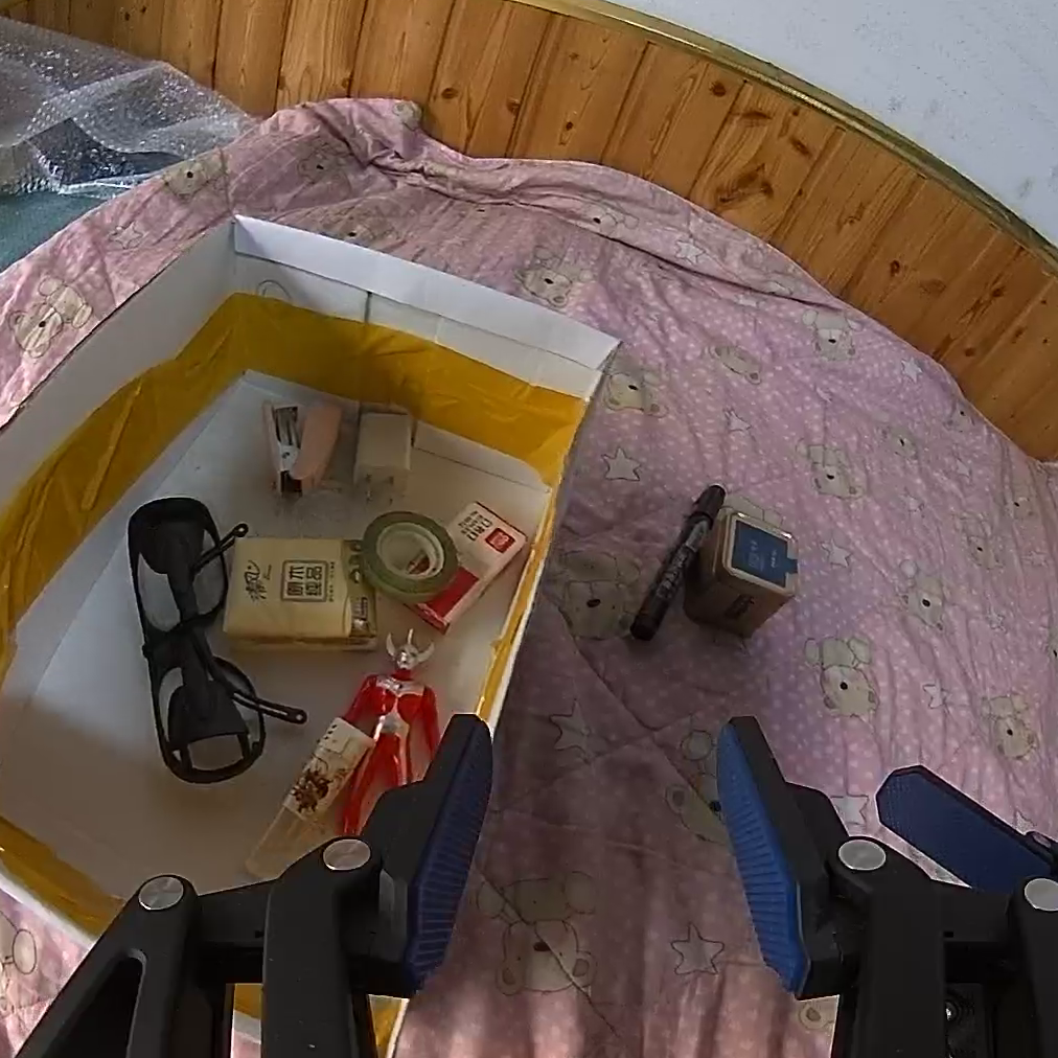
**If you cut the picture in two and binned the half with the part of the small brown-and-blue box near 744,569, which half, right or left, did you bin?**
Right

**Drag the tissue pack horizontally toward the nearest side edge of the frame. Which of its sides is at the back, left or right?**
Right

**If I flick the tissue pack sideways toward whichever left-or-right border of the image is farthest, does it go right or left?**
Right

